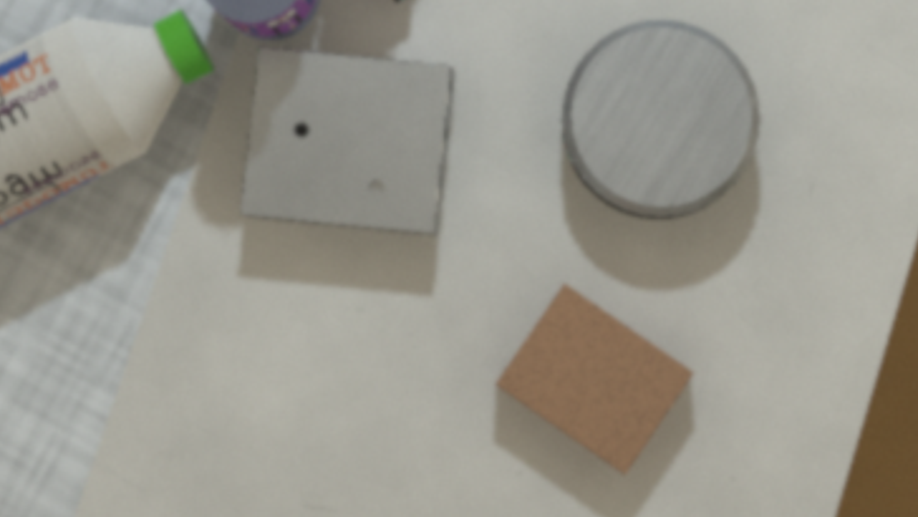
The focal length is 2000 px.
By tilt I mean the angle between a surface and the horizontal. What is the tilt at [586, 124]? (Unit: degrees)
1
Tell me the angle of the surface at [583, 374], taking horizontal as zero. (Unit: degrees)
0
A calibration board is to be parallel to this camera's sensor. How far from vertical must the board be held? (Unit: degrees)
87
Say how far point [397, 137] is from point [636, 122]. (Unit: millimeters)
103
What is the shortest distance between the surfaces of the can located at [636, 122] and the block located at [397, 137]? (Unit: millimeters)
49
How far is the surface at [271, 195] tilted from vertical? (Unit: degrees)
90
